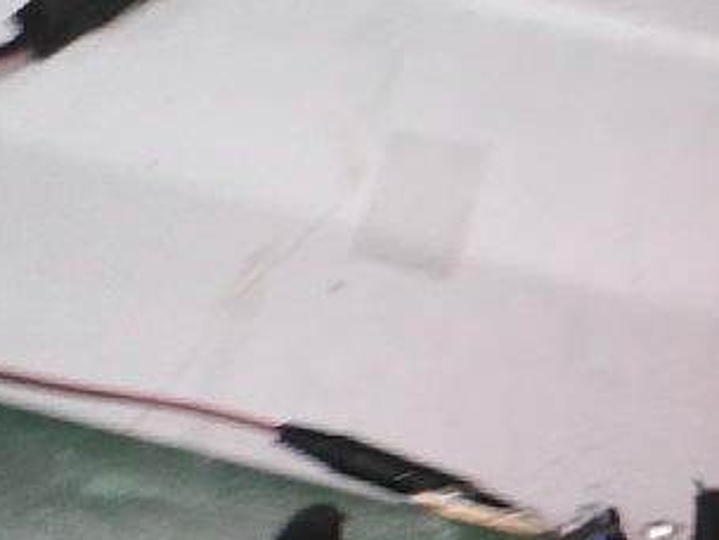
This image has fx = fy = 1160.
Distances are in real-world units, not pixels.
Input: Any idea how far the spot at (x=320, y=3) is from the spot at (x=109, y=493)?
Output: ~155 mm
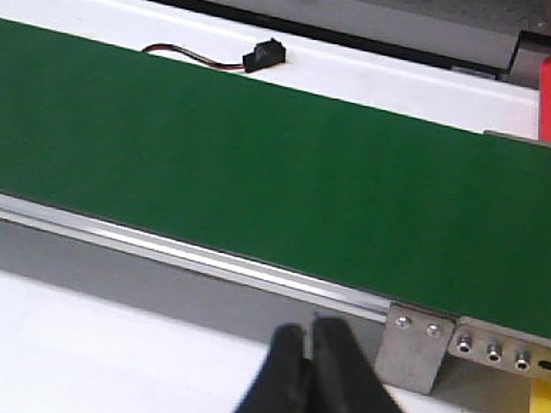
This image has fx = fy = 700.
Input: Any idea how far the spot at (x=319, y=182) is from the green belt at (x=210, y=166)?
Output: ~63 mm
